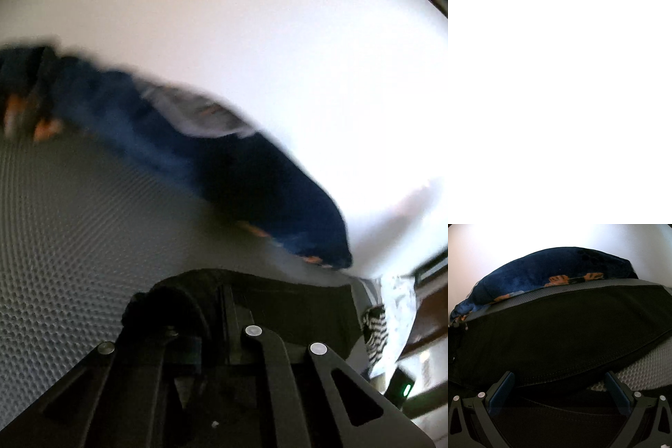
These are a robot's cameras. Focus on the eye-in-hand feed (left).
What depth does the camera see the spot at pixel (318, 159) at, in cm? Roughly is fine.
roughly 32 cm
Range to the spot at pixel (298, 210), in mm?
roughly 277 mm
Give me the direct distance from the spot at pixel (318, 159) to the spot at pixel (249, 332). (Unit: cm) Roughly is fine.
roughly 32 cm
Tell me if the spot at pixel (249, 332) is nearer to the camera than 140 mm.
yes
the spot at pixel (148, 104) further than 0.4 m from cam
no
